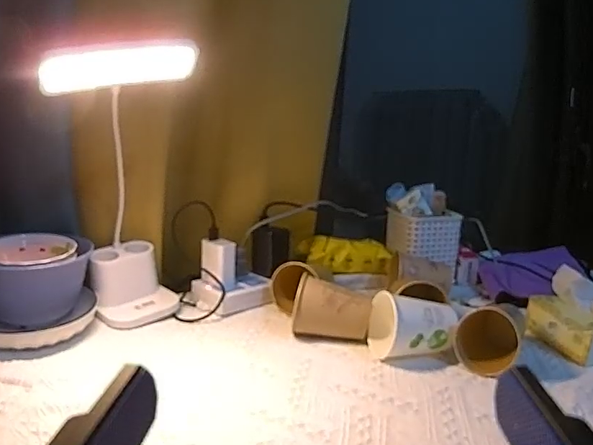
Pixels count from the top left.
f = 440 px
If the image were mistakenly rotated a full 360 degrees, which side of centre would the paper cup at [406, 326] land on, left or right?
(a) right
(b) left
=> (a) right
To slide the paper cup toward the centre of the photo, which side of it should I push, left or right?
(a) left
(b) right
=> (b) right
